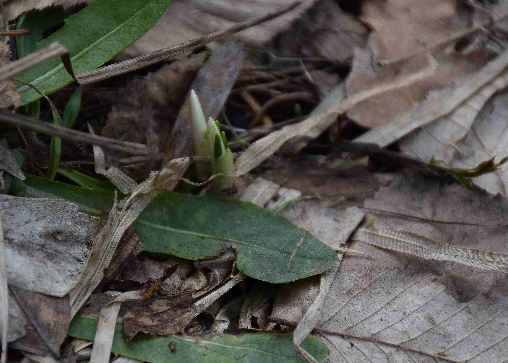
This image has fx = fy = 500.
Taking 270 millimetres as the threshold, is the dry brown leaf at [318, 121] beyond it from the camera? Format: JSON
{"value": false}

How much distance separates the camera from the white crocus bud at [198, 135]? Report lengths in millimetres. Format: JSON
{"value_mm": 151}

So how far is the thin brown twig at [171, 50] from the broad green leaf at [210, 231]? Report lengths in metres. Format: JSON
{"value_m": 0.059}

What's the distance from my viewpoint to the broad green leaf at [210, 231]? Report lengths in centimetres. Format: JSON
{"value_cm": 14.3}

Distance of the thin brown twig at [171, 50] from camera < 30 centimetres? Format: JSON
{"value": true}

